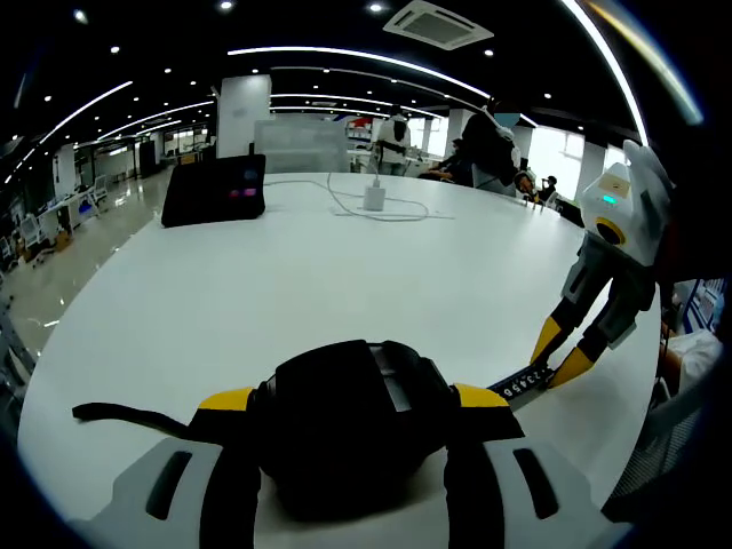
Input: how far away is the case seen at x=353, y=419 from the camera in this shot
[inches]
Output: Estimated at 2.6 inches.
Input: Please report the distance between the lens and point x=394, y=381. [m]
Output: That's 0.075 metres.
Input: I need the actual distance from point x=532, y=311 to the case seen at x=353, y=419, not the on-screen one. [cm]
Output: Straight line: 29.7 centimetres.
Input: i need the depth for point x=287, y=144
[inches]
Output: 38.1 inches, roughly.
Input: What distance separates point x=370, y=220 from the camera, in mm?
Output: Around 471 millimetres.
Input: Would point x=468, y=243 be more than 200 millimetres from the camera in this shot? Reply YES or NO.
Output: YES
